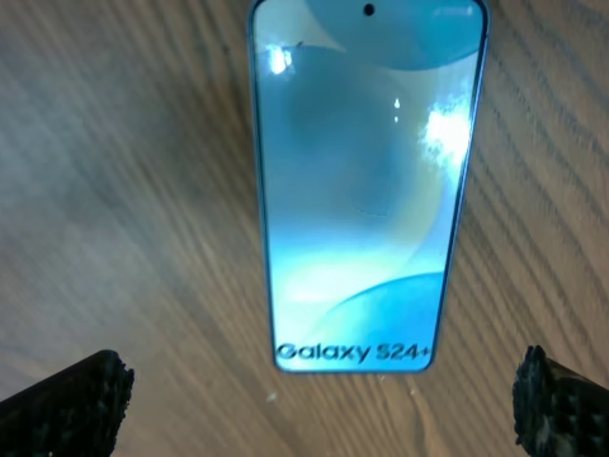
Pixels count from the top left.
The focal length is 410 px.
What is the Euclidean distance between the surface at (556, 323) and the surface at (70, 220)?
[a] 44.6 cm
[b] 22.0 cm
b

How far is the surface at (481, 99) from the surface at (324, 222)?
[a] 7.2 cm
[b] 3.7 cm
a

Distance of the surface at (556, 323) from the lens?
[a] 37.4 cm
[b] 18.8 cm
b

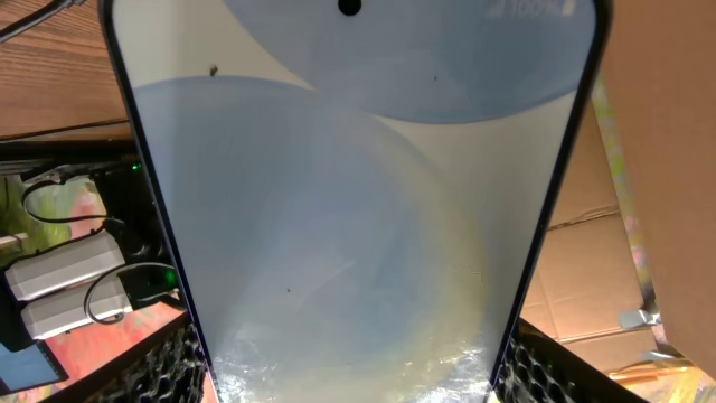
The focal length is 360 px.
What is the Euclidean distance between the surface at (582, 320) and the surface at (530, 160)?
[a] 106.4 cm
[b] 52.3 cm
a

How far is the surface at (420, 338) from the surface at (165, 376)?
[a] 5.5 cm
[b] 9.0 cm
a

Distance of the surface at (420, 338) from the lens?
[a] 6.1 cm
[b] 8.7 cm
b

